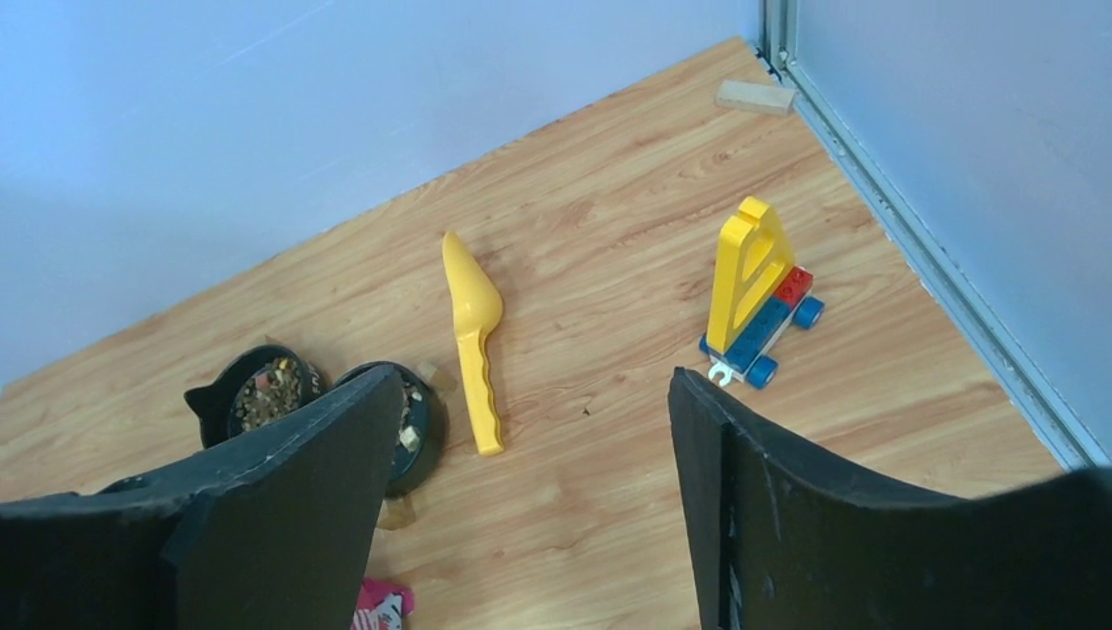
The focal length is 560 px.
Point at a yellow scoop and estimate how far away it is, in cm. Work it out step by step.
Location: (476, 301)
Edges: (468, 251), (499, 451)
Span in pixels = sqrt((499 - 468)^2 + (451 - 251)^2) = 202 px
Real span: about 19.7 cm
Distance = focal length * real span / span in pixels = 560 * 19.7 / 202 = 54.6 cm
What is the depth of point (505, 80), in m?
0.613
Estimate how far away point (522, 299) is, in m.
0.579
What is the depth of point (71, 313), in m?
0.727
